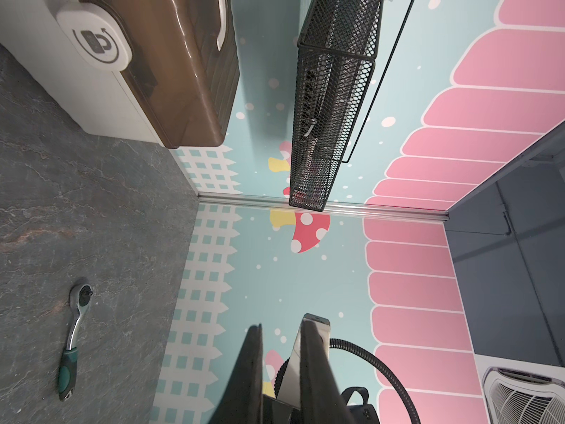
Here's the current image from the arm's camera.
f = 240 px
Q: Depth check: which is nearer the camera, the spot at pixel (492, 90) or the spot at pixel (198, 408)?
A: The spot at pixel (492, 90)
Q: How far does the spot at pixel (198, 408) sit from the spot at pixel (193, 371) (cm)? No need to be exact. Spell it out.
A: Nine centimetres
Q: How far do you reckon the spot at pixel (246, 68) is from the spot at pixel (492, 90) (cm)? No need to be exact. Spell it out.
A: Fifty centimetres
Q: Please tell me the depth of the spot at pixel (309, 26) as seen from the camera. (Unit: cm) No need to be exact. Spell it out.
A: Twenty-six centimetres
